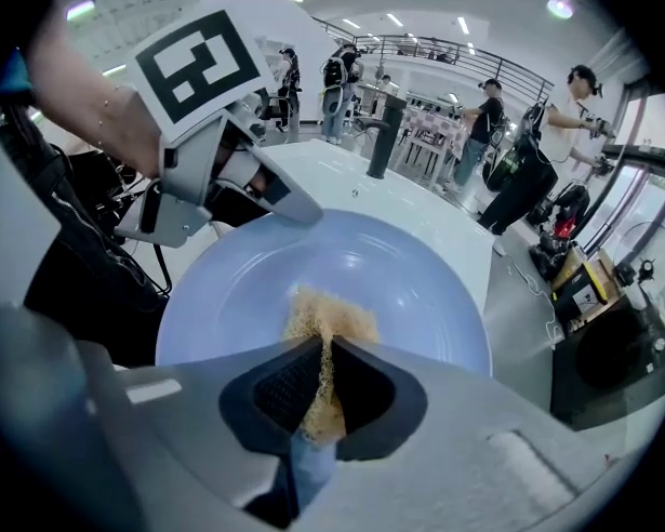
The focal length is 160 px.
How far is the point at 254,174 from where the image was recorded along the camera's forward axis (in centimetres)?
9.6

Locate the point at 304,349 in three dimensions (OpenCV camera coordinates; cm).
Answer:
(-1.5, 4.7, 8.6)

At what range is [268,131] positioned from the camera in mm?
2446

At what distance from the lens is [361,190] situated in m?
0.318

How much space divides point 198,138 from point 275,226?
9.3 centimetres

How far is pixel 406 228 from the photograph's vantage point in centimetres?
25.7

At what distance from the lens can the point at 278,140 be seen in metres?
2.137

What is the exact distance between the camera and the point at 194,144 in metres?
0.061

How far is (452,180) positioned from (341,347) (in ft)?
8.517

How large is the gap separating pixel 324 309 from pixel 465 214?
0.372 m

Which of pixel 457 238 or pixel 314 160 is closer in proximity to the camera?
pixel 457 238

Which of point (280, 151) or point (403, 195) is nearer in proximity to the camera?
point (403, 195)

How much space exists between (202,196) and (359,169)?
373mm

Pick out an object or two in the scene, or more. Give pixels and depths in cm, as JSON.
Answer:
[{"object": "sponge", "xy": [326, 317], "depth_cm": 11.6}]

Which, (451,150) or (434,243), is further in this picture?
(451,150)

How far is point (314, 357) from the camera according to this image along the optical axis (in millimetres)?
93

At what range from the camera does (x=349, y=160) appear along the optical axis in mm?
390

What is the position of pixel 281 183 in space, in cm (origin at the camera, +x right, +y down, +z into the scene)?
(-3.7, -5.9, 10.7)
